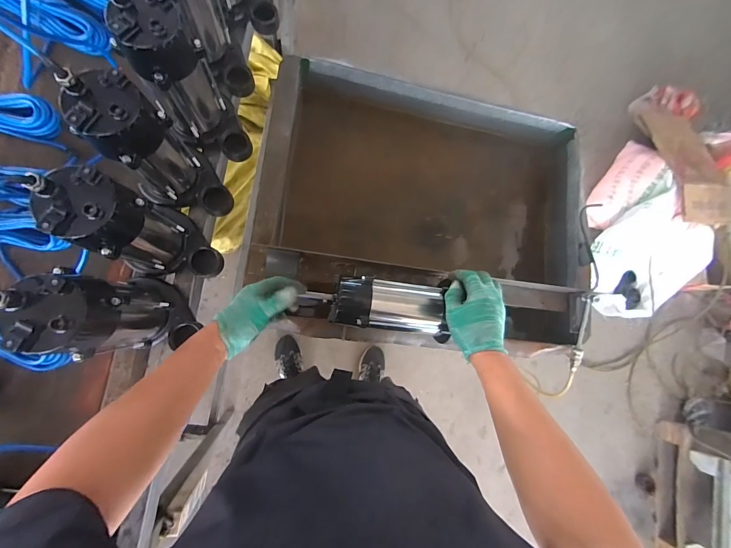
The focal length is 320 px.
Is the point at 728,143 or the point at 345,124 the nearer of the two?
the point at 345,124

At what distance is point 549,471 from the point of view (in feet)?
1.201

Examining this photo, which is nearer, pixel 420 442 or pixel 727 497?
pixel 420 442

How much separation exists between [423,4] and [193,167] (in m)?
1.617

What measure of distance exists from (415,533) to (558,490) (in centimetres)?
21.6

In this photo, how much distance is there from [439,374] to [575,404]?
70.9 cm

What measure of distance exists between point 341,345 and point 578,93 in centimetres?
183.6

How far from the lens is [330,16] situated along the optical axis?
158.6cm

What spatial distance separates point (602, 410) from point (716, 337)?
2.493 ft

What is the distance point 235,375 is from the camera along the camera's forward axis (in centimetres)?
131.5

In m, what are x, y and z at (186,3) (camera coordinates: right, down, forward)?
(-0.282, -0.426, 0.508)

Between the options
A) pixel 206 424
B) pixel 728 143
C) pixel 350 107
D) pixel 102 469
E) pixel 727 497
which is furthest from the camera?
pixel 728 143

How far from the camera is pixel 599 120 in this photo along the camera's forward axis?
1.797m

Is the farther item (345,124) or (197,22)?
(345,124)

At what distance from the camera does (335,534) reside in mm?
213

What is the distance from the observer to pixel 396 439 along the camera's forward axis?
1.157ft

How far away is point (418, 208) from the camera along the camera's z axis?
0.880 meters

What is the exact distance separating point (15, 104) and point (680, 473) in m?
2.538

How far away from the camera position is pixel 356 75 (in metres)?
0.729

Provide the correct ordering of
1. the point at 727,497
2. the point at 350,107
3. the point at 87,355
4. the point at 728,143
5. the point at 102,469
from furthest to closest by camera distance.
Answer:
the point at 728,143
the point at 727,497
the point at 350,107
the point at 87,355
the point at 102,469

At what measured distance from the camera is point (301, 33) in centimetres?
155.9

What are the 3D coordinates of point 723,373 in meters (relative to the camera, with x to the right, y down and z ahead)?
(1.883, 0.526, 1.697)

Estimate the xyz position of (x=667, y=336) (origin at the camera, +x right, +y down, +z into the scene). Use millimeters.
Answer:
(1585, 326, 1694)
